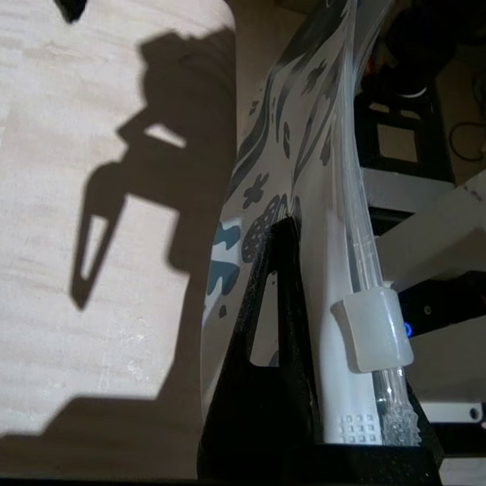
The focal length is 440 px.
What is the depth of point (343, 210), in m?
0.08
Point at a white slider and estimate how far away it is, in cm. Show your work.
Position in the image: (372, 327)
Opposite edges: (368, 289), (386, 368)
Apparent span = sqrt((386 - 368)^2 + (368 - 289)^2) = 81 px
Actual span ≈ 1.2 cm
Depth = focal length * actual span / apparent span = 440 * 1.2 / 81 = 6.5 cm
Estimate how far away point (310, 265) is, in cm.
8.6
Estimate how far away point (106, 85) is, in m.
0.25
